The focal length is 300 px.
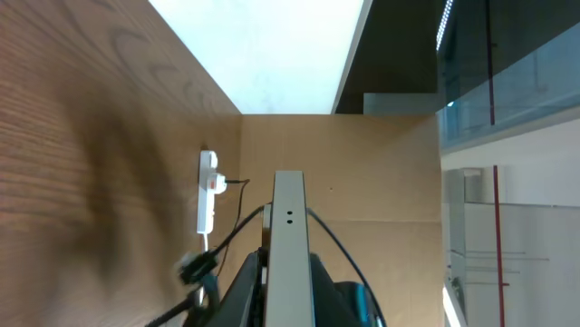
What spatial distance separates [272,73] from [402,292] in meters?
0.878

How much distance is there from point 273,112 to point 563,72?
7.018 ft

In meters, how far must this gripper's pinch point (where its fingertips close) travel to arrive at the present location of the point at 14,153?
0.311

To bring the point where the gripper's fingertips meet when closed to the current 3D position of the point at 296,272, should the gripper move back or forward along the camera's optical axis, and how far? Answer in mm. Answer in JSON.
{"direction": "back", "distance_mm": 20}

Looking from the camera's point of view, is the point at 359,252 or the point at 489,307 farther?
the point at 489,307

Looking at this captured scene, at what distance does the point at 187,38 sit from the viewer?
0.610 metres

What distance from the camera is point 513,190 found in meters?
2.767

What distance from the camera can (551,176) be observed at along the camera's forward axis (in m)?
2.416

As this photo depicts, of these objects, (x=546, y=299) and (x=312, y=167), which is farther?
(x=546, y=299)

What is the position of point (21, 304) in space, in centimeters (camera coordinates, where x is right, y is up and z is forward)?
(-25.8, -13.3, 27.8)

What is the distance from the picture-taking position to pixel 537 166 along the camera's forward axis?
254.0cm

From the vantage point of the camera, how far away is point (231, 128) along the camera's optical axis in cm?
105.5

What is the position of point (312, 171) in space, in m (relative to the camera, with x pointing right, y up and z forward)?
(0.076, -0.028, 1.142)

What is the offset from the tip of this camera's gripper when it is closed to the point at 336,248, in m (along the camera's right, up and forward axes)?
(0.164, -0.277, 0.991)

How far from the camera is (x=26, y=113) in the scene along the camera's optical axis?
0.279 m

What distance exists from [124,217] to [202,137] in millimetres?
356

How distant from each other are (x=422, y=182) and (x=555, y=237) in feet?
7.930

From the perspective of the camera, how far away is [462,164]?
9.718ft

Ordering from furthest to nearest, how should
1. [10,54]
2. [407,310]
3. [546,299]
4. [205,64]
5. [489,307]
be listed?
[489,307]
[546,299]
[407,310]
[205,64]
[10,54]

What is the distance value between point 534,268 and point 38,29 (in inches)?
143.51

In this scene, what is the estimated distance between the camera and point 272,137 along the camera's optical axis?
118.0 cm

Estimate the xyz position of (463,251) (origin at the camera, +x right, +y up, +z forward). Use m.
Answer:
(1.760, -0.895, 3.006)

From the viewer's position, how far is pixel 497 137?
2.017 m

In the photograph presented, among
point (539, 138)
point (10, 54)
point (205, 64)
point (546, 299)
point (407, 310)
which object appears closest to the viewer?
point (10, 54)

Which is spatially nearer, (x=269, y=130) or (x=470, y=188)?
(x=269, y=130)

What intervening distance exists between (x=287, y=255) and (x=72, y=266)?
0.373m

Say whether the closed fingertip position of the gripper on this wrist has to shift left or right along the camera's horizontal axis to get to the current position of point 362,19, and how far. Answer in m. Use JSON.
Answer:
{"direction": "right", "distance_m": 0.127}
